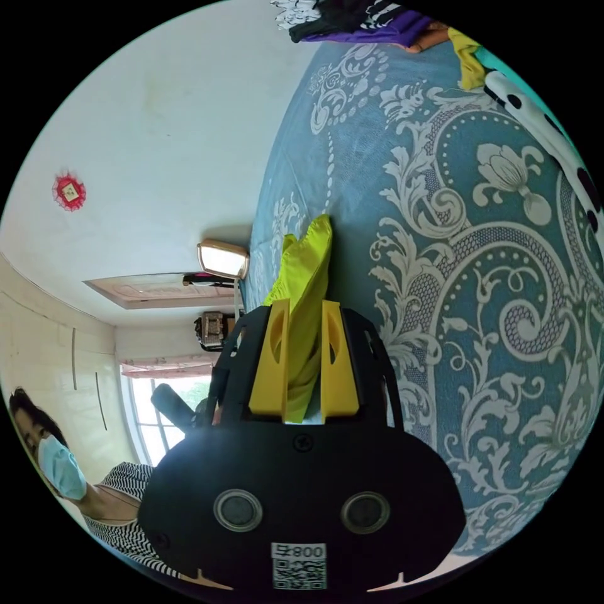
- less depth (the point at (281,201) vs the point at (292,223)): point at (292,223)
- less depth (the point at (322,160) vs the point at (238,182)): point at (322,160)
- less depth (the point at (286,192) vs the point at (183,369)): point at (286,192)
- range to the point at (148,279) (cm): 139
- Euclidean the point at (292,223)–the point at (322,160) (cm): 17
